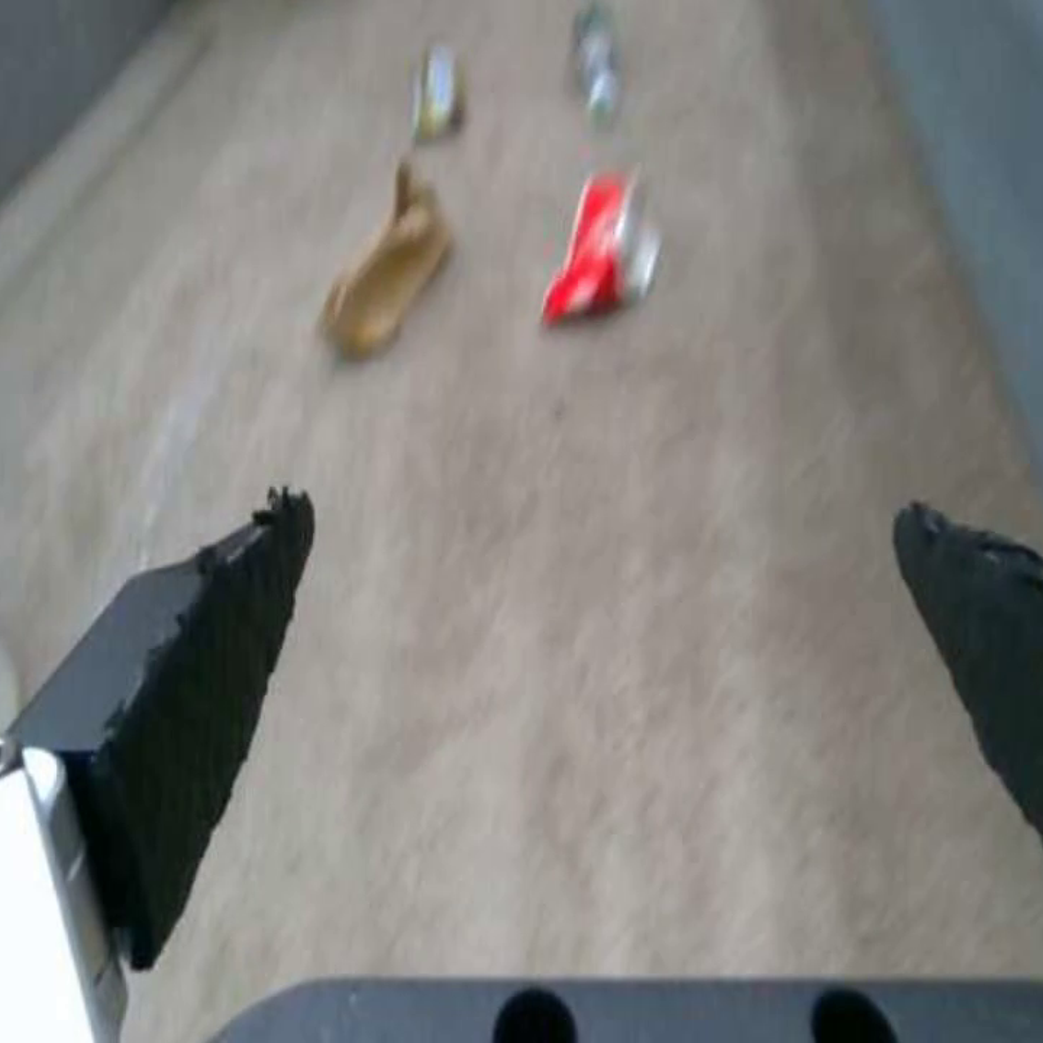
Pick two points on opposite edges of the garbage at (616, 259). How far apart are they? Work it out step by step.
Actual span ≈ 8.6 cm
Endpoints: (570, 243), (653, 273)
Span in the image = √((653 − 570)² + (273 − 243)²) = 88 px
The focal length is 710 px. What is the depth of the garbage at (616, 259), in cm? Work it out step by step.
Depth = focal length × actual span ÷ span in the image = 710 × 8.6 ÷ 88 = 69.4 cm
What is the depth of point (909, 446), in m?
0.54
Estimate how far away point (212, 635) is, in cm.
8.8
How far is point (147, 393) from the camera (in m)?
0.72
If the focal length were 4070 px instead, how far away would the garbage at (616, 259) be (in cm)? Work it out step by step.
Depth = focal length × actual span ÷ span in the image = 4070 × 8.6 ÷ 88 = 397.8 cm
